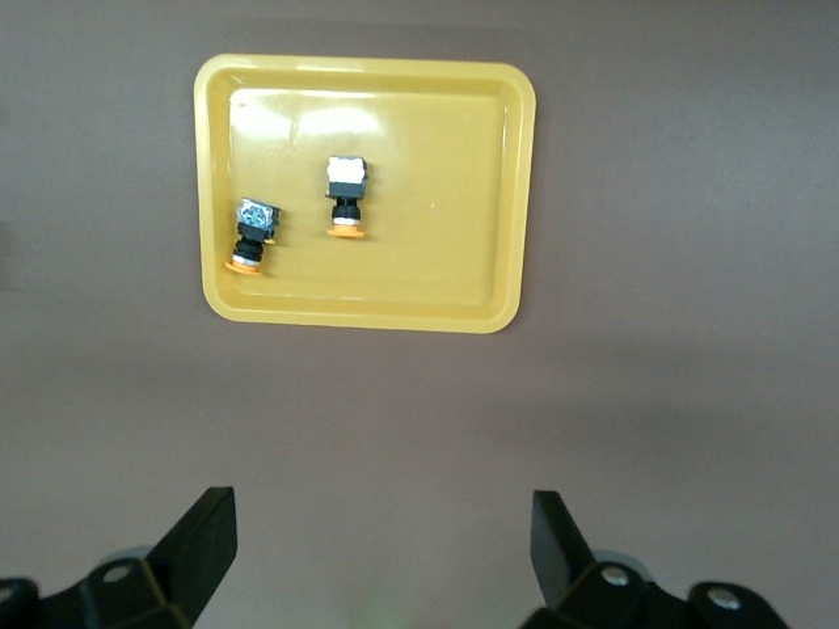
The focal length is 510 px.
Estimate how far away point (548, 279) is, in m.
0.552
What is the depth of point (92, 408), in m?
0.606
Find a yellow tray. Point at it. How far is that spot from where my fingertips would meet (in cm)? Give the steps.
Where the fingertips would meet: pixel (389, 501), depth ≈ 16.4 cm
Yellow tray: pixel (441, 130), depth ≈ 52.4 cm
Ahead = object depth - fingertip depth = 52.4 - 16.4 = 36.0 cm
Right of the fingertips ≈ 3.0 cm
Down from the fingertips ≈ -25.3 cm
Distance = √(ahead² + right² + down²) = √(36.0² + 3.0² + (-25.3)²) = 44.1 cm
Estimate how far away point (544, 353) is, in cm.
57.0
